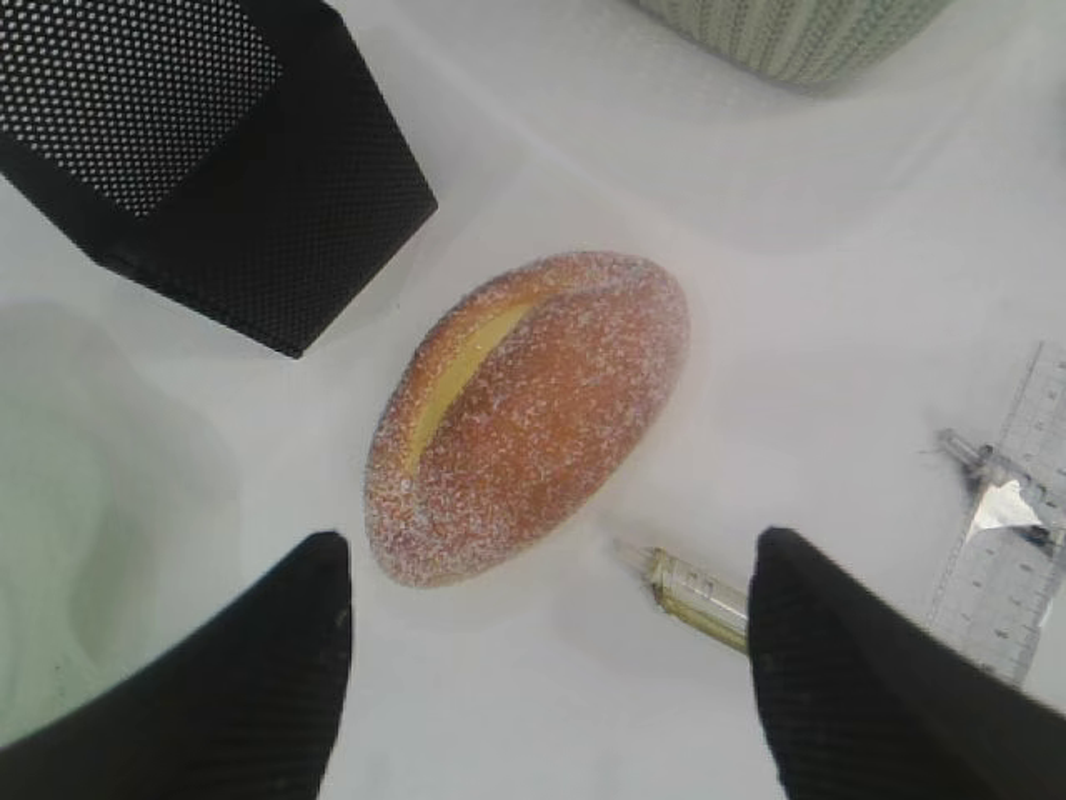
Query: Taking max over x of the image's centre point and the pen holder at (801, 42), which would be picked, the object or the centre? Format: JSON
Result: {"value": "the object"}
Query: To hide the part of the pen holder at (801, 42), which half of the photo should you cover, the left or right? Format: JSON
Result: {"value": "right"}
